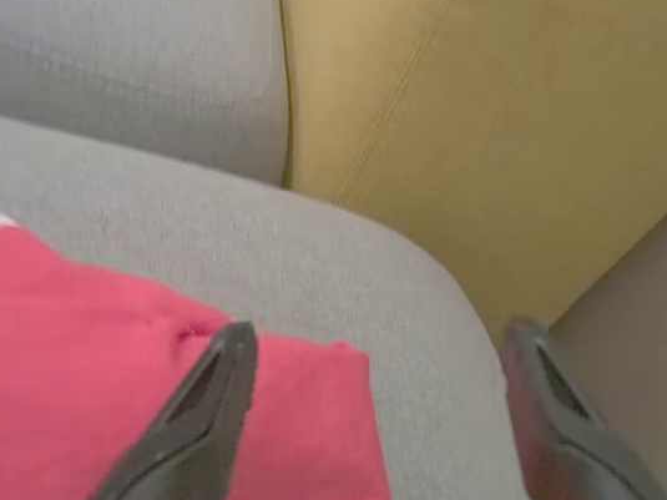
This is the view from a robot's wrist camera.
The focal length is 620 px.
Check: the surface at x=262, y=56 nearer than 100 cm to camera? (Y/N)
Y

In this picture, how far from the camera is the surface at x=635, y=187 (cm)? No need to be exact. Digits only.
46

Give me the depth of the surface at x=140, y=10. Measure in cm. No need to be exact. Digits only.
48

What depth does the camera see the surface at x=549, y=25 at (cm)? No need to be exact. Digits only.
37

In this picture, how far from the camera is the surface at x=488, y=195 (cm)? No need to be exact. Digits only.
45

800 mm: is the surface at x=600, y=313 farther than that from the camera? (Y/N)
N

